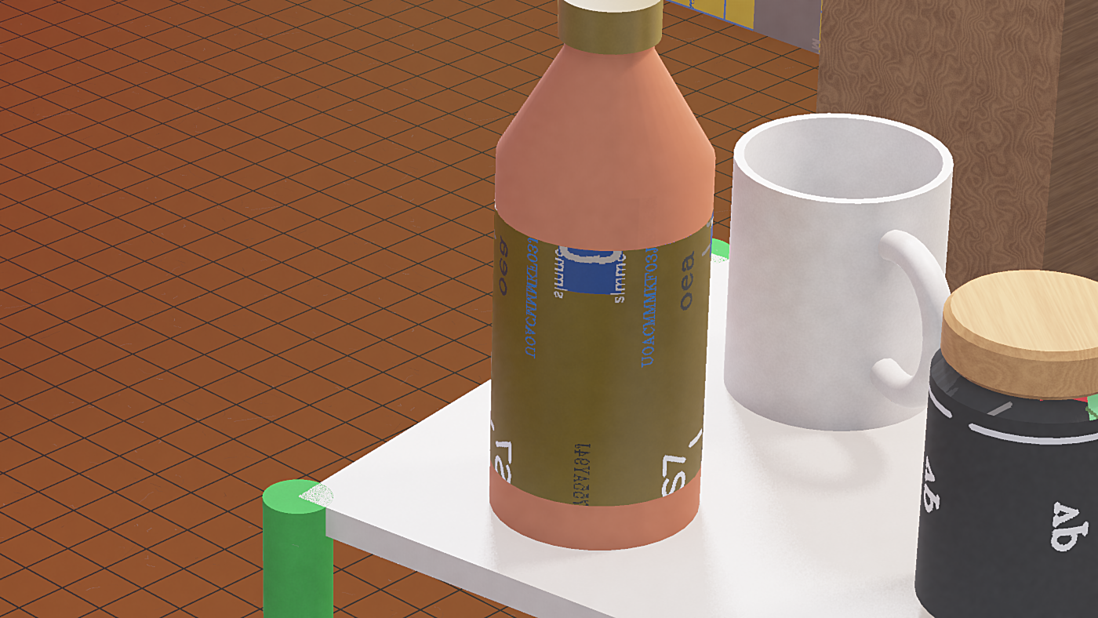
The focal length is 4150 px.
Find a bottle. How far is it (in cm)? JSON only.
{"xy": [601, 292], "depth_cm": 119.1}
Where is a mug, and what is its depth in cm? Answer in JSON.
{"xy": [836, 270], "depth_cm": 127.6}
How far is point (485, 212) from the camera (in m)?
4.597
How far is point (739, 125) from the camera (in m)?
4.827
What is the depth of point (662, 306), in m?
1.199
